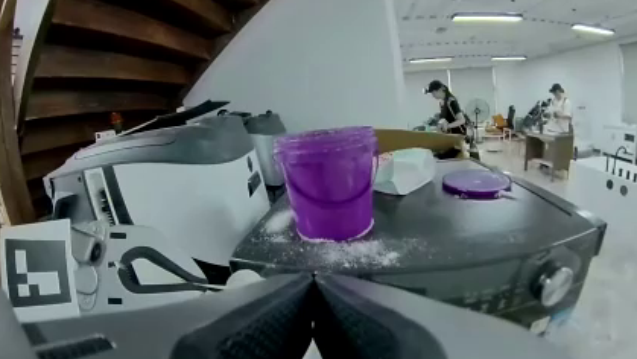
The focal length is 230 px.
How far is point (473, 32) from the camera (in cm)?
378.3
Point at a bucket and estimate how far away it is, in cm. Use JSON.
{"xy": [330, 183], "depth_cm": 32.3}
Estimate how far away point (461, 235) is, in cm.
30.5
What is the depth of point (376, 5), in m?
1.456
